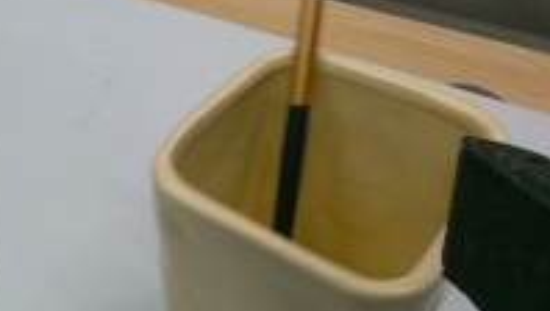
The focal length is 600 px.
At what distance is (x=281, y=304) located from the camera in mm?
156

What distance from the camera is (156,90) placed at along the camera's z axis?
359mm

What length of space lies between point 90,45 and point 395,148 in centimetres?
25.4

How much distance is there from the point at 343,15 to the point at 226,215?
1.105ft

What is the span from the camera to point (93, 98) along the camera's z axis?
13.81 inches

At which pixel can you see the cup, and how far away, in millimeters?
[315, 301], 149 millimeters

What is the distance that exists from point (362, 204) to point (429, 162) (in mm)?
35

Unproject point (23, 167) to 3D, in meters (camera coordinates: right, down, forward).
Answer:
(-0.134, 0.007, 0.305)

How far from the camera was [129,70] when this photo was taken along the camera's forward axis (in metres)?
0.37

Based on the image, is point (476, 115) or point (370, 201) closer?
point (476, 115)

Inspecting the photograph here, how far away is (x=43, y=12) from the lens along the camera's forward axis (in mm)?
418

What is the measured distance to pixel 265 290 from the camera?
0.515 ft

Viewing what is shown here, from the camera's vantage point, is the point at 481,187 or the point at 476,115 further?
the point at 476,115

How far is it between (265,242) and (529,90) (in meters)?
0.31

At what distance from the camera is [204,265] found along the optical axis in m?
0.17

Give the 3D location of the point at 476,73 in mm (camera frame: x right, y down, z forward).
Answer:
(127, -54, 418)

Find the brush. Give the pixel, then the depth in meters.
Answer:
(298,126), 0.203 meters

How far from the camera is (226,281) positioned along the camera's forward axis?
16.5 centimetres

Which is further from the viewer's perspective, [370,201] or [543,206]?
[370,201]
